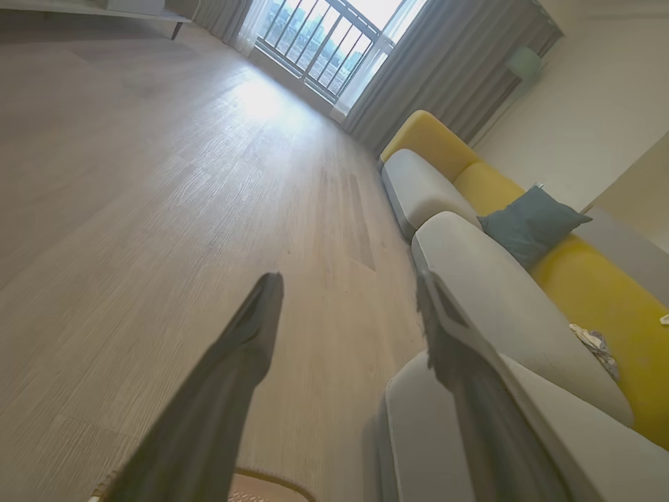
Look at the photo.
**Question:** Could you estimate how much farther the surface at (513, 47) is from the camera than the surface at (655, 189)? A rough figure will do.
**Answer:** 1.1 m

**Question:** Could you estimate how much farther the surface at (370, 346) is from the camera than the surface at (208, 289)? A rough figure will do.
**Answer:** 0.2 m

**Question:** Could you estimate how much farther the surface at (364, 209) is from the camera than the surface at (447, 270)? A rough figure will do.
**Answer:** 0.5 m

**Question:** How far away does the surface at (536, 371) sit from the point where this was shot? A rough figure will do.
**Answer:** 0.9 m

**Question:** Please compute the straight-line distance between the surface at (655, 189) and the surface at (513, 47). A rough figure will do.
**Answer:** 2.0 m

